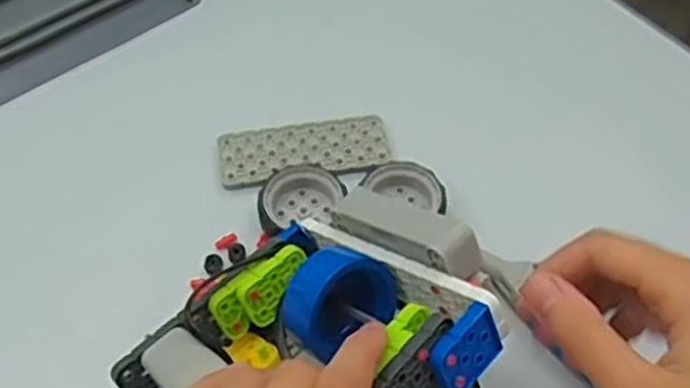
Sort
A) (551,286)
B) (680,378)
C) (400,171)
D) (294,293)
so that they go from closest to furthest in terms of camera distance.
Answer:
(680,378) → (551,286) → (294,293) → (400,171)

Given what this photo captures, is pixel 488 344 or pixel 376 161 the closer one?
pixel 488 344

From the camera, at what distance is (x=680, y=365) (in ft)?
0.89

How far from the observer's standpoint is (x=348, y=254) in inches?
13.25

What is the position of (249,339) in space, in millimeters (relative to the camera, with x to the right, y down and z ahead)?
(-45, 69, 368)

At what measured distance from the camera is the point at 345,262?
0.33 metres

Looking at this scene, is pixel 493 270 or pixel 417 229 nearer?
pixel 417 229

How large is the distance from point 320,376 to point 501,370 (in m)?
0.15

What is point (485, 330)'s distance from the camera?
0.30m

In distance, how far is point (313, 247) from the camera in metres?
0.38

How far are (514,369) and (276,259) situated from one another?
0.13 m

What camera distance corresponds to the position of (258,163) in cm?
45.3

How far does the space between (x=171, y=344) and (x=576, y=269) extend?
17.3 centimetres

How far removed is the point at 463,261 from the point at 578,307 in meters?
0.05

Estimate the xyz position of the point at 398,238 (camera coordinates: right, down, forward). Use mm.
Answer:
(23, 19, 338)

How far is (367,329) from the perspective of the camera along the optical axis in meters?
0.28

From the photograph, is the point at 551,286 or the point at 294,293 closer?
the point at 551,286

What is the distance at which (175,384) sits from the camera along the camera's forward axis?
1.071 feet

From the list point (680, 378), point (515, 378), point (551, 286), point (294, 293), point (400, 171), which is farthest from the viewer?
point (400, 171)

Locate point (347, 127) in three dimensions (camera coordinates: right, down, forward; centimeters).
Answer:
(0.2, -4.1, 46.9)

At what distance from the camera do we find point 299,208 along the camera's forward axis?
0.44 m

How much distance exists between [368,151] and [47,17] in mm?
263

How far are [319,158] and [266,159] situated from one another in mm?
31
